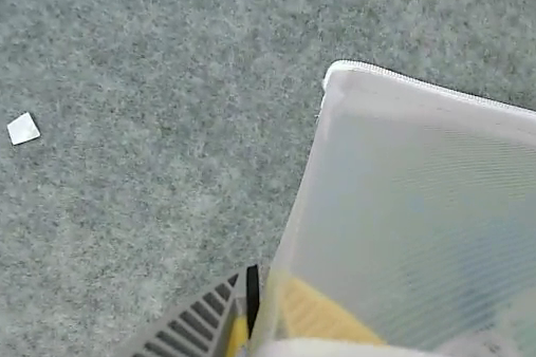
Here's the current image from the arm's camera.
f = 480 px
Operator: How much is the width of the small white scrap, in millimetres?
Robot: In reality, the small white scrap is 15 mm wide.
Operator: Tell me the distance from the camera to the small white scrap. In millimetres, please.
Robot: From where the picture was taken, the small white scrap is about 230 mm away.
